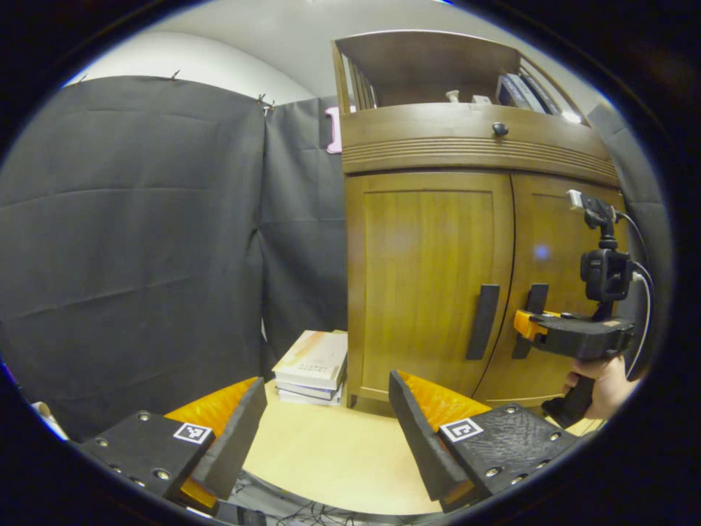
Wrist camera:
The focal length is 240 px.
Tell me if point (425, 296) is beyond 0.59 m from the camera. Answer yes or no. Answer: No.
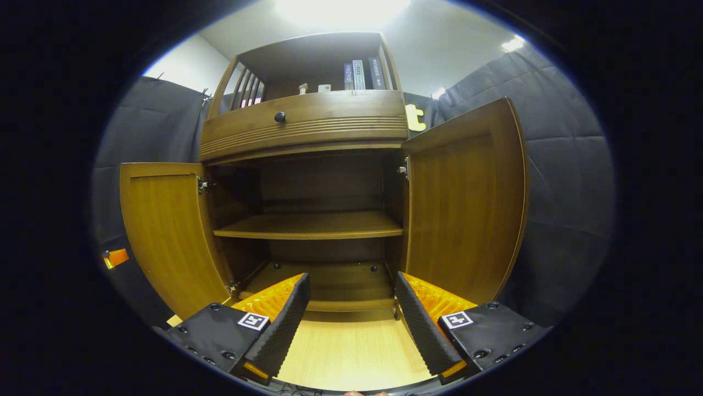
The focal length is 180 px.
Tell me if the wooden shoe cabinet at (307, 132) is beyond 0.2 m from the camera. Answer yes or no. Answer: Yes.
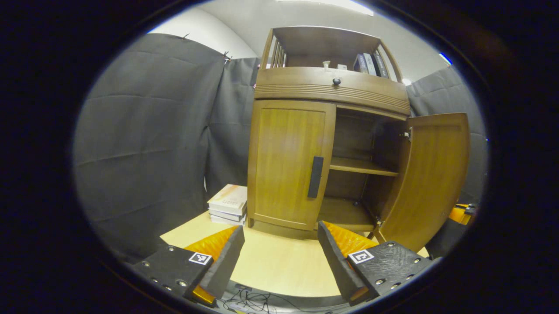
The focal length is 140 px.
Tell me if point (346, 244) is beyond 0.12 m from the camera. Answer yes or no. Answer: No.
